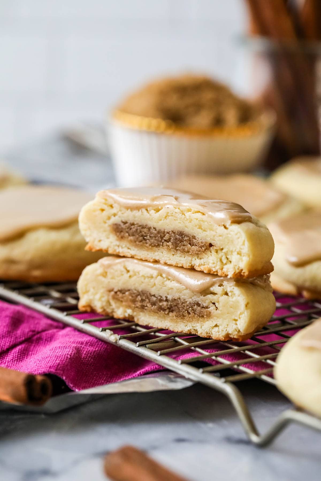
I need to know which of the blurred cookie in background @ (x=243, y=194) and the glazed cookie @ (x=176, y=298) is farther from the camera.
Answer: The blurred cookie in background.
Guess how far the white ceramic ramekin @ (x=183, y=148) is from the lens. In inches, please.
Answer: About 20 inches.
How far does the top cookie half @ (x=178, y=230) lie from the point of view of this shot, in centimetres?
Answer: About 33 centimetres.
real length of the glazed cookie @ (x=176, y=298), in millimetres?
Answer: About 71 millimetres.
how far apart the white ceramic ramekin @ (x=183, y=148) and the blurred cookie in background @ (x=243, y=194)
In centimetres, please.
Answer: About 8 centimetres.
